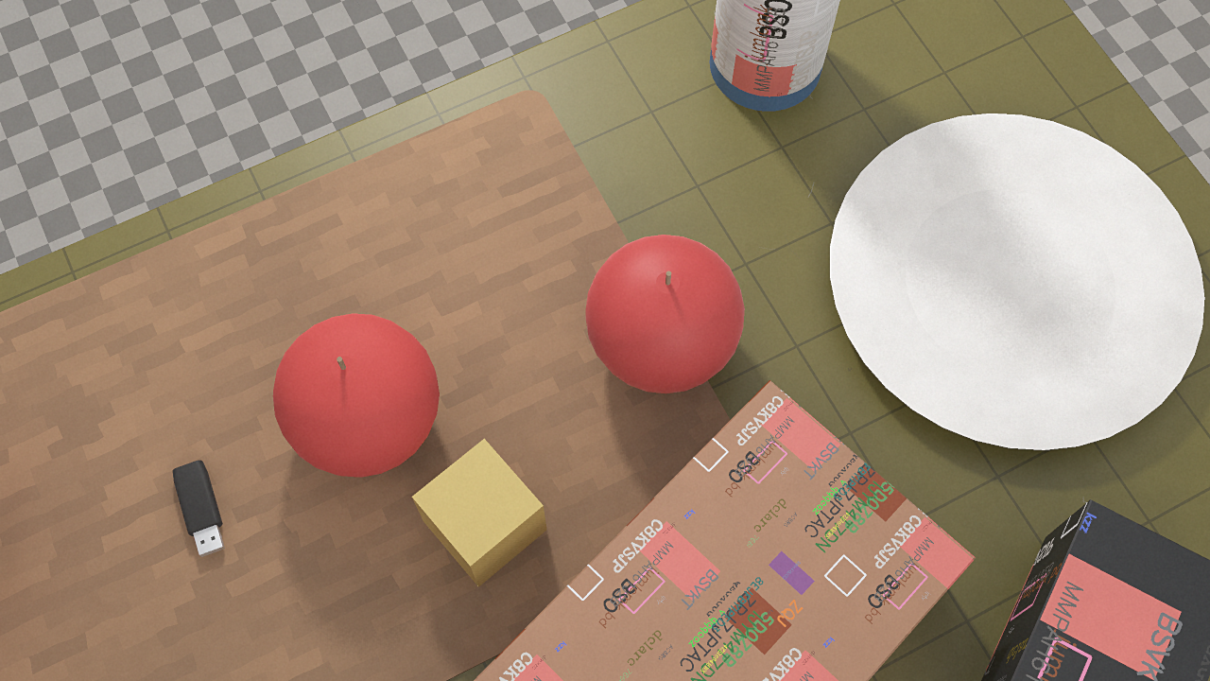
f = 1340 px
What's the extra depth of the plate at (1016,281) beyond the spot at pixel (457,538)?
approx. 9.6 cm
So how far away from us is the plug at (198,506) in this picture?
approx. 66.2 cm
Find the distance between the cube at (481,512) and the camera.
approx. 62.4 cm
